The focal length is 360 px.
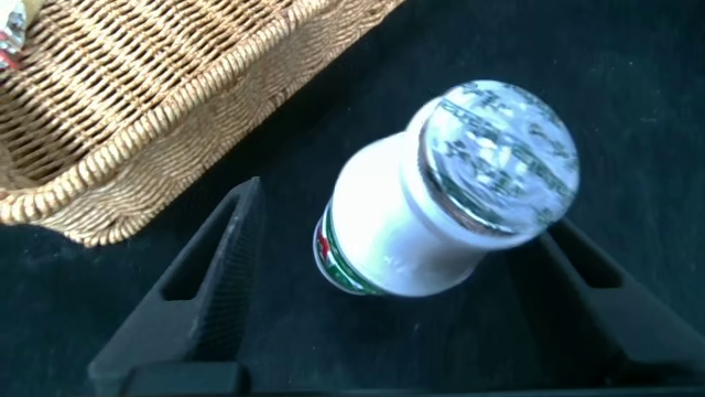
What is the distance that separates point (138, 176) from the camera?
15.2 centimetres

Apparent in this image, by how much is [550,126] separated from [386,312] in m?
0.144

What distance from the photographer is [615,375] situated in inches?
2.71

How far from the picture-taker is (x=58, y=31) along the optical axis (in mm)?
197

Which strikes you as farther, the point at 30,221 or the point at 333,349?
the point at 333,349

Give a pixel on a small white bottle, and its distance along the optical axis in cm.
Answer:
(424, 225), 7.9 cm

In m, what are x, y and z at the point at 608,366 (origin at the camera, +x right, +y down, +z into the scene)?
(0.053, 0.034, 0.070)

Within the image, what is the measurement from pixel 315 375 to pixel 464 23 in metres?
0.250

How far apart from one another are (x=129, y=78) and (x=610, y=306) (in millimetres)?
234

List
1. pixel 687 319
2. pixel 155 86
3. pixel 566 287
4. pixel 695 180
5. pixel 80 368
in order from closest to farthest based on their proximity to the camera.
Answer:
pixel 566 287 → pixel 80 368 → pixel 155 86 → pixel 687 319 → pixel 695 180

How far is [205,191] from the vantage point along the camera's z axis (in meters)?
0.193

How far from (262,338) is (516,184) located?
15.2 centimetres

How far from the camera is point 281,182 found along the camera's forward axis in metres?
0.202

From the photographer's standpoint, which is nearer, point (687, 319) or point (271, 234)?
point (271, 234)

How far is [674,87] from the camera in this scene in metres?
0.274

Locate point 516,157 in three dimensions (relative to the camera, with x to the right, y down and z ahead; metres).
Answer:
(0.034, -0.008, 0.070)

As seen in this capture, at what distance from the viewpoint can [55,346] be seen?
16.3cm

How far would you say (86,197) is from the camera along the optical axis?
14.0cm
